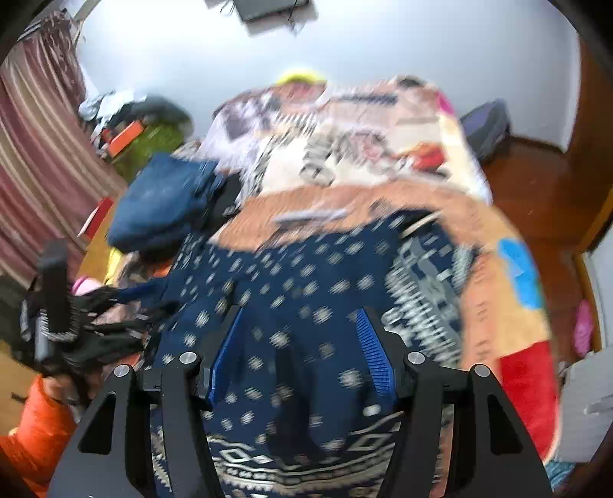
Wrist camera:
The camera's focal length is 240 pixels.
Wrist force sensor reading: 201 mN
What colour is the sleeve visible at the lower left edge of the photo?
The sleeve is orange.

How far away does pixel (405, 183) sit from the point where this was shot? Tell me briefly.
Roughly 294 mm from the viewpoint.

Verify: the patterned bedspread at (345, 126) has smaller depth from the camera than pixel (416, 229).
no

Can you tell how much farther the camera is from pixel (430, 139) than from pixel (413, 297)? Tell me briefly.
315 mm farther.

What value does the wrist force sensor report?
201 mN

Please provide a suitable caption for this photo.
A gripper is positioned above a patterned garment laid out on a bed in a cluttered bedroom.

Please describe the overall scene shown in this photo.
The photo shows a bedroom in which a bed bears a colourful patterned cover and a garment with a repeated light print spread out on top. Folded clothing is piled beside the bed, a striped curtain hangs on the left, and a backpack-like item rests near the far wall. Black gripper fingers reach into the foreground, and a person's arm is partly visible at the lower left.

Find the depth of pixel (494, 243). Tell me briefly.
Maybe 227 mm.

